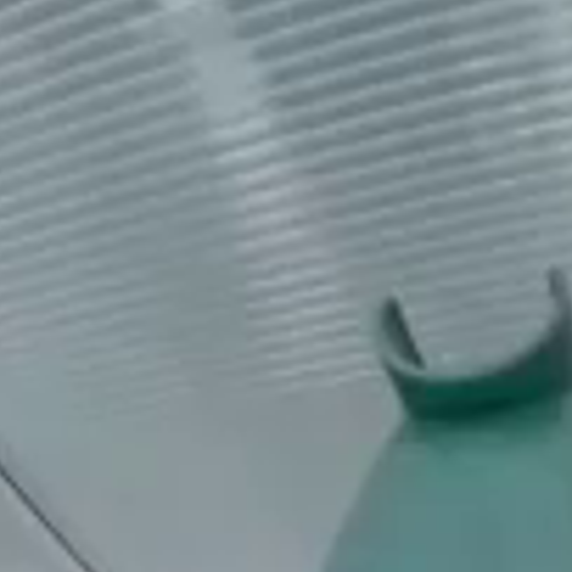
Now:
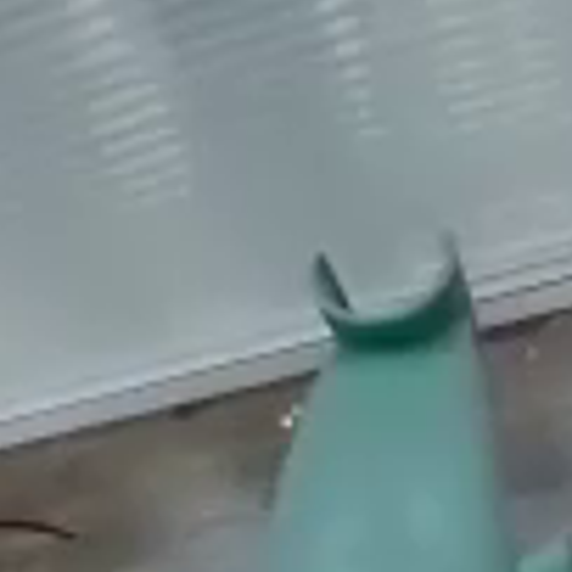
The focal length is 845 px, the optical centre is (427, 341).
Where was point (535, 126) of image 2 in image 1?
out of view
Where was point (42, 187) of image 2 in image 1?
[309, 471]
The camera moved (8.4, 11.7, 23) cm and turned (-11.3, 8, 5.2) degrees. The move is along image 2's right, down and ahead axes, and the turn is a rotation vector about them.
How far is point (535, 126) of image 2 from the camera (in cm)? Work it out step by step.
Match in image 1: out of view, so can't triangulate
Estimated depth ≈ 74.7 cm
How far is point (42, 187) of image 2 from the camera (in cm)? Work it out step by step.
Match in image 1: (309, 471)
Lens distortion: too large to triangulate
Estimated depth ≈ 72.3 cm
